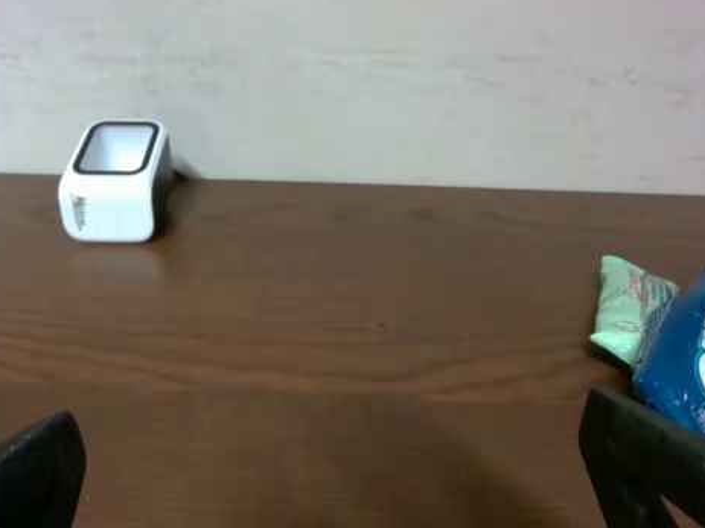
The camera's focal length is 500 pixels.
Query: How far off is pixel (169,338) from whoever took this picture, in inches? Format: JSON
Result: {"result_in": 14.0}
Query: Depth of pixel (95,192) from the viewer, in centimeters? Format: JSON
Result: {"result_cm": 43.2}
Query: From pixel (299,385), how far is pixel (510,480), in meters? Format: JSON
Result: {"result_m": 0.138}
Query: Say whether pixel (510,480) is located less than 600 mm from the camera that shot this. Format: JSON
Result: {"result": true}
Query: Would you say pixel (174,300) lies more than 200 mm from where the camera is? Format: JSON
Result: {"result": true}
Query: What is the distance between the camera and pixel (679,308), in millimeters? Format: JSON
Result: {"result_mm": 353}
